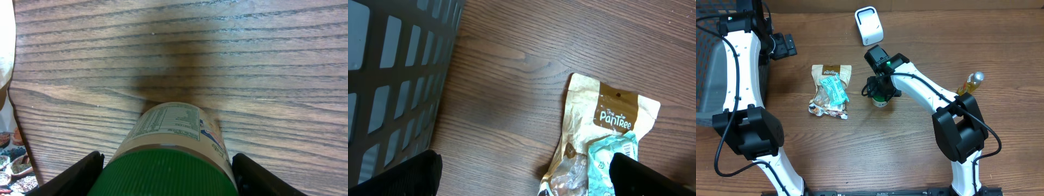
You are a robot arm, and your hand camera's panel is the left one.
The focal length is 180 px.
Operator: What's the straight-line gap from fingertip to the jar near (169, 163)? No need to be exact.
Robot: Around 0.03 m.
